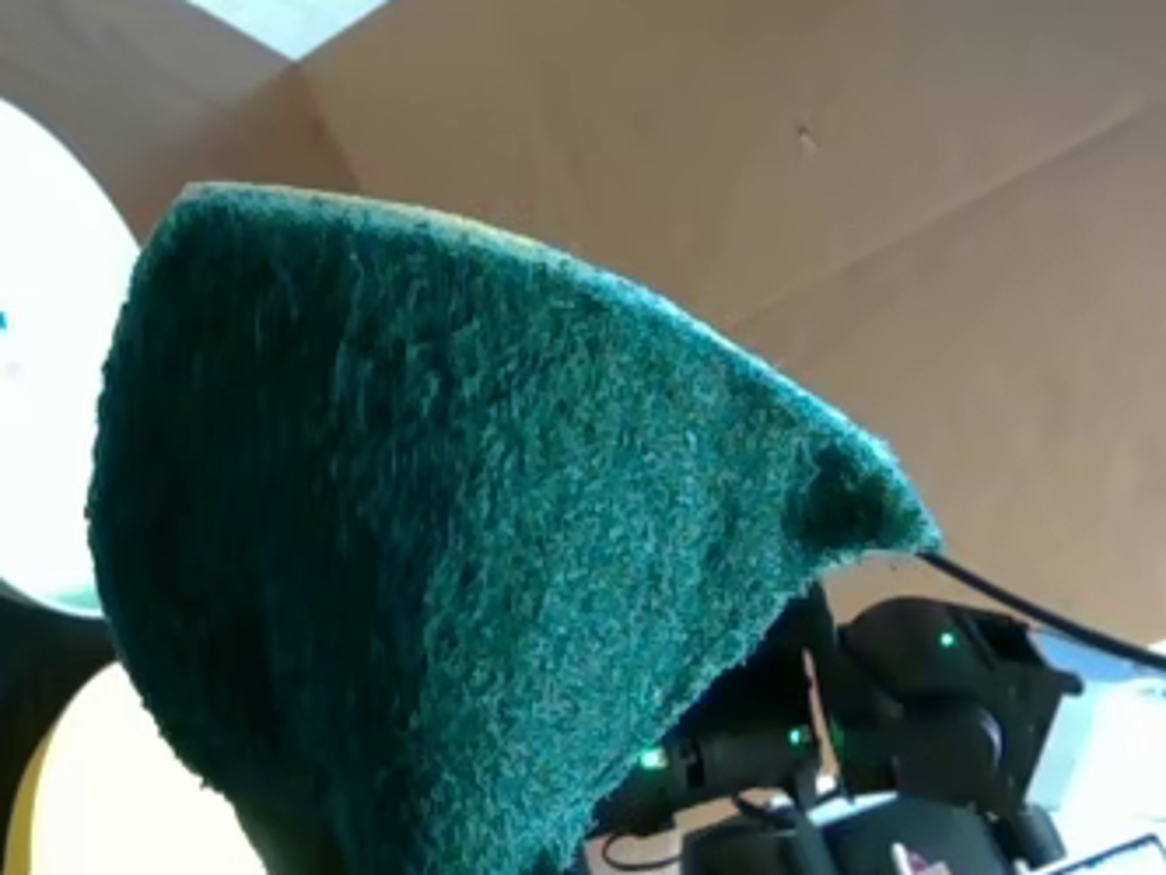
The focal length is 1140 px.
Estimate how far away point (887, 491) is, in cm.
8.9
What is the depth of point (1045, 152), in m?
0.901
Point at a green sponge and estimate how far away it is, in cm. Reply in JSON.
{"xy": [477, 505], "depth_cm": 8.1}
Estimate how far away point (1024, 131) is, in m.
0.902
